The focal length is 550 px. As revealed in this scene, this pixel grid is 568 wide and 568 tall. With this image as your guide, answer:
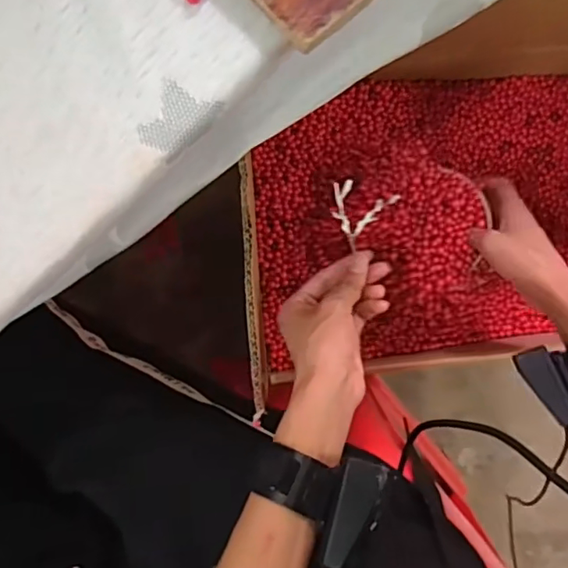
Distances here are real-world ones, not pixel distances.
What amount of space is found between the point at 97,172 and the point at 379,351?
41.9cm

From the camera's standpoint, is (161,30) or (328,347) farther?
(328,347)

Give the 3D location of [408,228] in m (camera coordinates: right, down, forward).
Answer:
(0.117, -0.053, 0.523)

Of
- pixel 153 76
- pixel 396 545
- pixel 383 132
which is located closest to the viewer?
pixel 153 76

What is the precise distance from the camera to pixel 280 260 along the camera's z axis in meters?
0.580

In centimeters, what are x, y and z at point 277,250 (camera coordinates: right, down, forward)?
(-0.7, -3.5, 57.8)

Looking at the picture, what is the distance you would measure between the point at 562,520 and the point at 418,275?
752mm

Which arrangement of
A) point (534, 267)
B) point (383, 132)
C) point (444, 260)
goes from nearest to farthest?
point (534, 267) → point (444, 260) → point (383, 132)

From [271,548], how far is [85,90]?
0.918 ft

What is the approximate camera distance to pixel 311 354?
39.8 centimetres

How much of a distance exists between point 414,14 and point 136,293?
2.160 ft

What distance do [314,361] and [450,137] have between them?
15.41 inches

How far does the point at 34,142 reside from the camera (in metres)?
0.253

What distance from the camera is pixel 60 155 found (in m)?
0.255

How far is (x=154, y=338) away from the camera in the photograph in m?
0.928

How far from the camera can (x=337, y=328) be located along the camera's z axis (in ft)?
1.337

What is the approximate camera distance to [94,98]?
25.6 cm

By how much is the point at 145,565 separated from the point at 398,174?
40.8cm

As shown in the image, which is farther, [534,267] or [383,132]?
[383,132]

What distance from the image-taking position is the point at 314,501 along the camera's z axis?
360 millimetres

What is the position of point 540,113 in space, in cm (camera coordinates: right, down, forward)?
(30.3, -20.2, 65.6)

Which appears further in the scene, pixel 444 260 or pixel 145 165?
pixel 444 260

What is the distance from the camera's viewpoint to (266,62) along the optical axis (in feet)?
0.848
